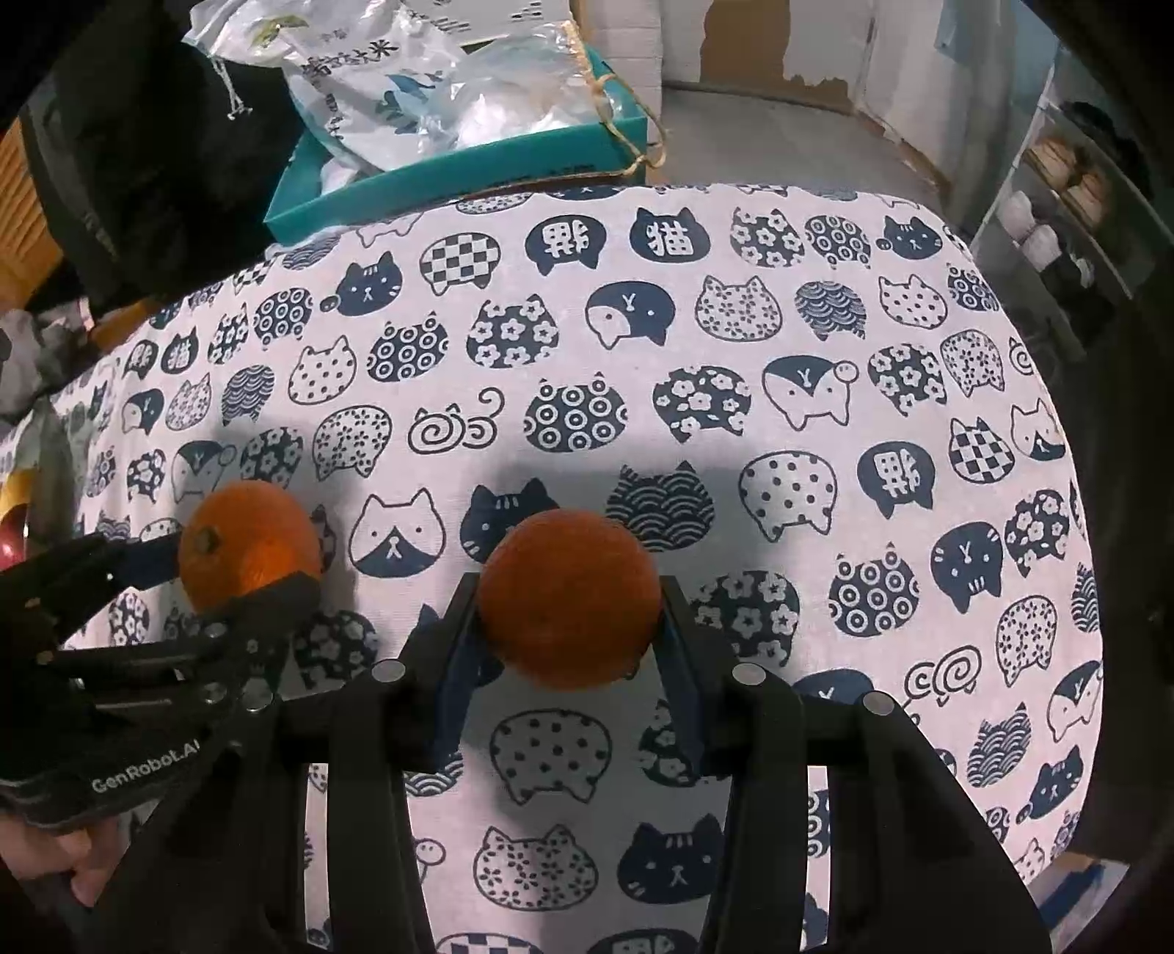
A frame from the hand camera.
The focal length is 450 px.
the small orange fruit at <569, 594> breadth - 4.3 centimeters.
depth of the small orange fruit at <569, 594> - 9.4 centimeters.
